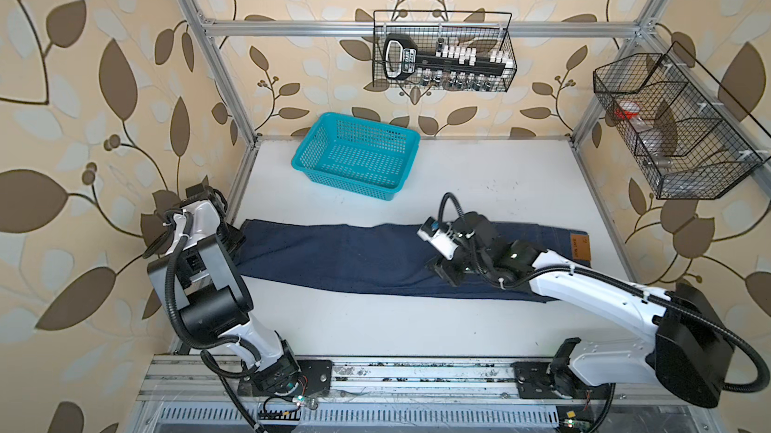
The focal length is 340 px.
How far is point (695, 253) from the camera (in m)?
0.791
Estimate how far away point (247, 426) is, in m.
0.700
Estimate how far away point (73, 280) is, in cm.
59.0
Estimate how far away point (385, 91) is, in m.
1.114
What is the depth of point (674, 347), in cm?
40.6
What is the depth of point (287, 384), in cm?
69.6
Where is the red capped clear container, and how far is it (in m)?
(629, 110), 0.824 m
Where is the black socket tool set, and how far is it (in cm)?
(443, 67), 86.0 cm
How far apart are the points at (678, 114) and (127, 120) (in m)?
1.205
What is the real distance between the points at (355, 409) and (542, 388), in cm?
40.6
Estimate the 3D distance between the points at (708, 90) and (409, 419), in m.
0.956
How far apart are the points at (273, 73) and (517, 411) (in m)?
1.091
